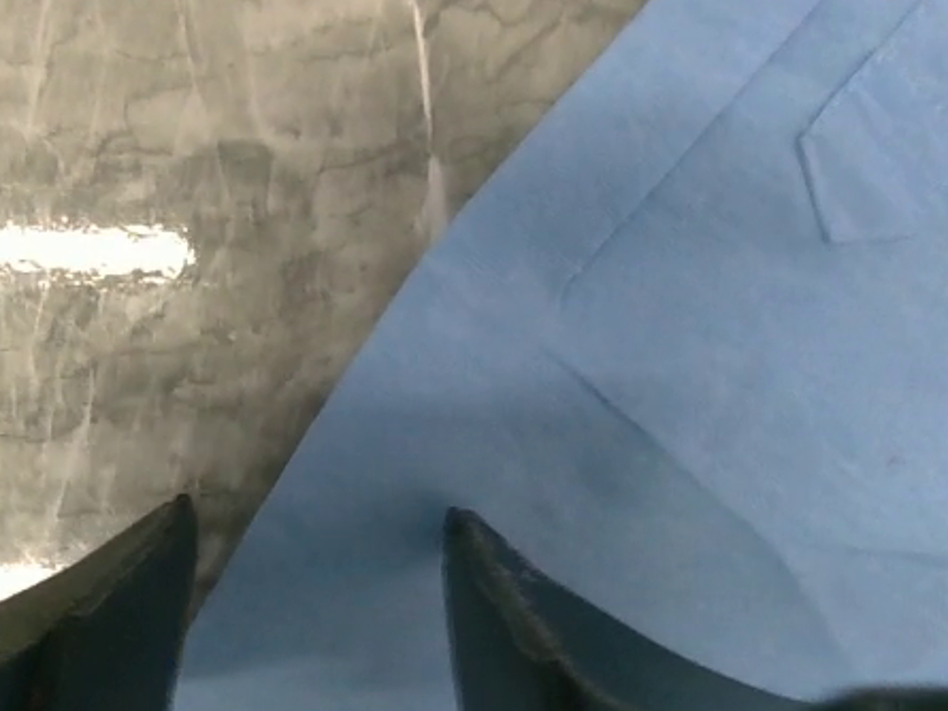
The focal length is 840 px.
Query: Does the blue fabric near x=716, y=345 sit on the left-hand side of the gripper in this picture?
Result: Nope
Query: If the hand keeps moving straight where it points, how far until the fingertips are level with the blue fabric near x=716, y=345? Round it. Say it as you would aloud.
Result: Three centimetres
